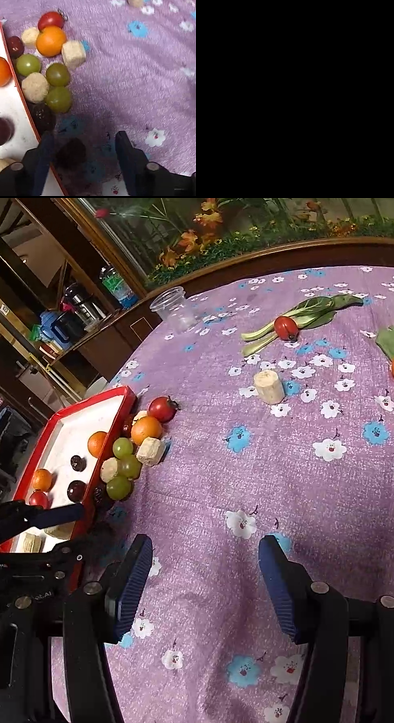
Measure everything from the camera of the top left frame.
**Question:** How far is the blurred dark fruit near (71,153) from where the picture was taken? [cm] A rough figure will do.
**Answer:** 15 cm

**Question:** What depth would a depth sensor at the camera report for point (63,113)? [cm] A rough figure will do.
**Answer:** 16 cm

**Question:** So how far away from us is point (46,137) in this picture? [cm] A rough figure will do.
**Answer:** 11 cm

